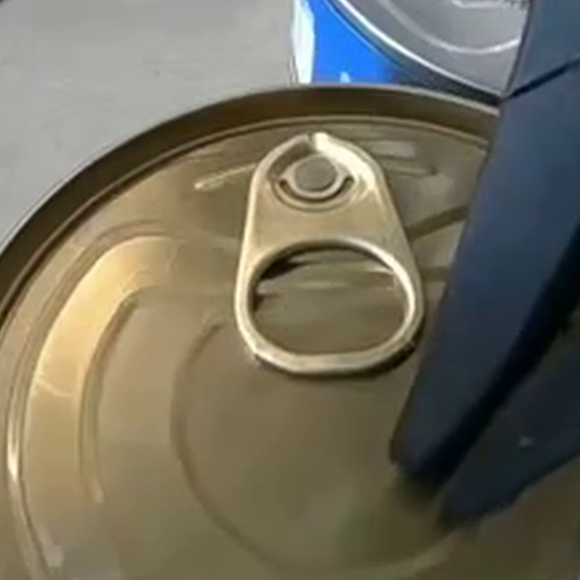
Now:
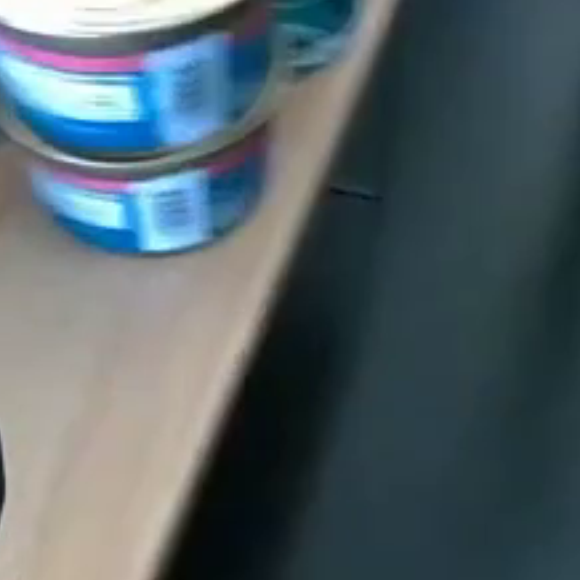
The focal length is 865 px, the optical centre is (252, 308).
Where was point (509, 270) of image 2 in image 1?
out of view
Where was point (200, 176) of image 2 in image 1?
out of view
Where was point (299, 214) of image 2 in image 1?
out of view
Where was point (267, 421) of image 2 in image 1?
out of view
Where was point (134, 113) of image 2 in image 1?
out of view
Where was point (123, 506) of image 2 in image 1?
out of view
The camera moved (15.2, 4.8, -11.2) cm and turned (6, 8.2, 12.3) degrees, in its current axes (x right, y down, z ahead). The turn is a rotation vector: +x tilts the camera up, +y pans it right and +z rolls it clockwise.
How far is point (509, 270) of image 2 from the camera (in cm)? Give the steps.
Match in image 1: out of view, so can't triangulate
Estimated depth ≈ 43.6 cm
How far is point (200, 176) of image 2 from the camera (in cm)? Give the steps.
Match in image 1: out of view, so can't triangulate
Estimated depth ≈ 24.1 cm
